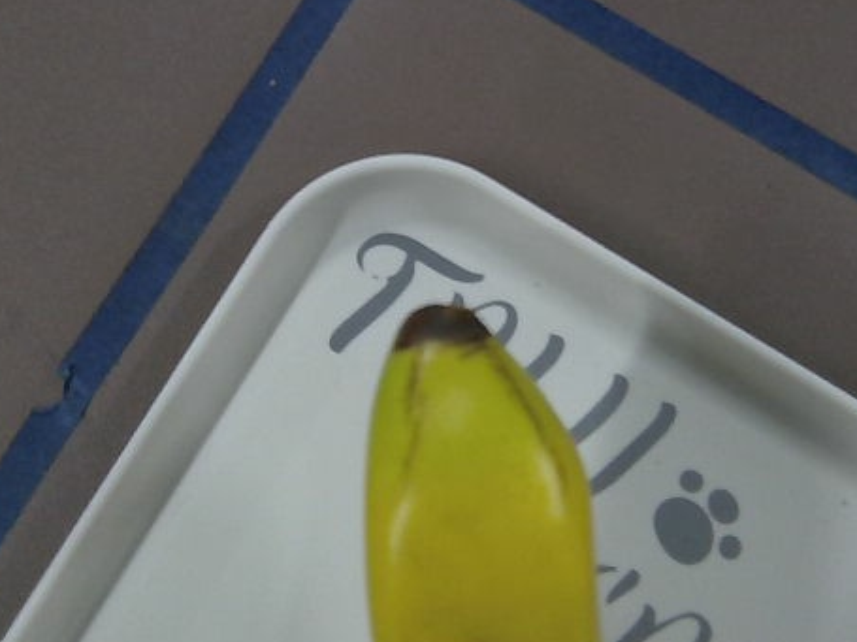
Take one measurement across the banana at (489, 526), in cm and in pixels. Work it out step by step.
Physical span ~ 3.5 cm
Opposite edges: (367, 534), (590, 521)
Apparent span = sqrt((590 - 367)**2 + (534 - 521)**2) = 223 px
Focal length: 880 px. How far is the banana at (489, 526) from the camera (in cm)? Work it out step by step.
Distance from the camera = focal length * physical span / apparent span = 880 * 3.5 / 223 = 13.8 cm
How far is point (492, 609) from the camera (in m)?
0.131
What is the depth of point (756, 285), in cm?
19.7
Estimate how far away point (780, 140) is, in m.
0.201
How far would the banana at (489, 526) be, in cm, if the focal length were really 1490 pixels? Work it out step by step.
Distance from the camera = focal length * physical span / apparent span = 1490 * 3.5 / 223 = 23.4 cm
